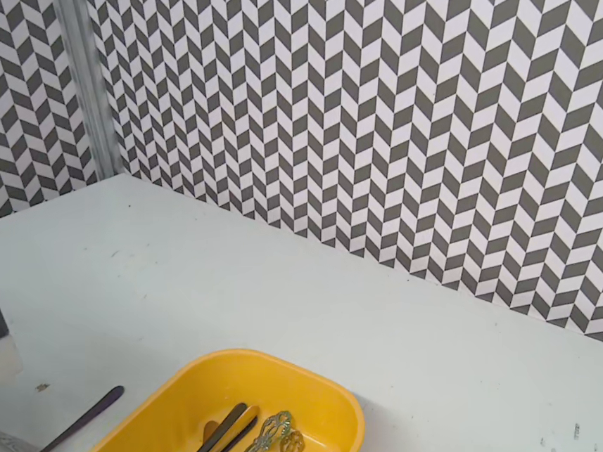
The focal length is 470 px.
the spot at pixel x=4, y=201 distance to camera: 31.4 inches.
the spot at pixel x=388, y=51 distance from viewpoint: 22.5 inches.
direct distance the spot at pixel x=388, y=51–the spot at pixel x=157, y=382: 16.7 inches.
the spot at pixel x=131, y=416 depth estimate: 14.5 inches.
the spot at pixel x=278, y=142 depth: 27.4 inches.
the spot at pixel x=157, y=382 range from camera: 18.3 inches.
